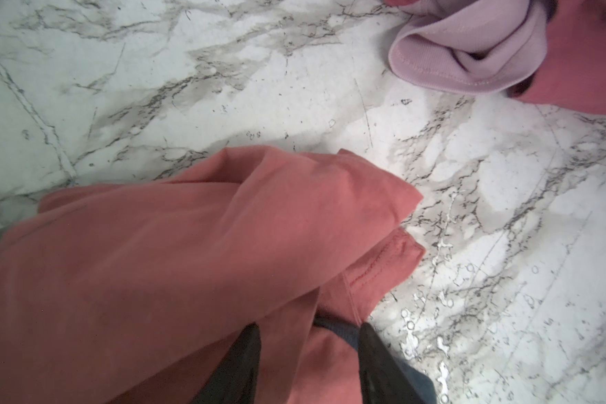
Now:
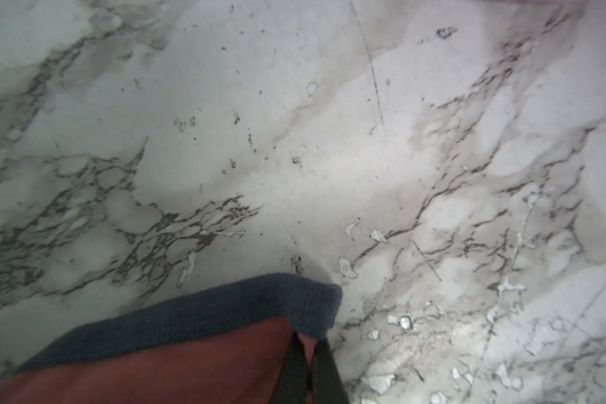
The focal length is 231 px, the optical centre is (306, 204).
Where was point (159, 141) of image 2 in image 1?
[235, 144]
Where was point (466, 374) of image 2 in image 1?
[421, 297]
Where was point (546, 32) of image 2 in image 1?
[456, 108]
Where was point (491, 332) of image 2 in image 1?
[435, 272]
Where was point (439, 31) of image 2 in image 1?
[402, 100]
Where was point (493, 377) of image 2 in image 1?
[437, 299]
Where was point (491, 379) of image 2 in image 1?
[435, 300]
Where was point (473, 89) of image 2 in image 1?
[421, 133]
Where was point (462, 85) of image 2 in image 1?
[415, 130]
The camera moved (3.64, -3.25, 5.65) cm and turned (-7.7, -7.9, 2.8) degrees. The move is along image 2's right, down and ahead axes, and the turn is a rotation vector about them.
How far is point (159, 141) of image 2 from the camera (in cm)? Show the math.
In image 1: (235, 144)
Lens distortion: small
Corrected for the turn = (235, 144) rotated by (7.7, 7.9, -2.8) degrees = (263, 115)
Shift in x = 263 - 159 = 104 px
Pixels from centre = 263 - 306 = -43 px
Depth = (focal length · move right - pixels from centre · move ahead) / shift = (231 · 3.64 - (-43) · 5.65) / 104 = (840.84 - (-242.95)) / 104 = 1083.79 / 104 = 10.4 cm
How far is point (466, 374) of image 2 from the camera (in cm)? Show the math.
In image 1: (421, 297)
Lens distortion: small, but non-square pixels can throw off triangulation
Estimated depth ≈ 9.8 cm
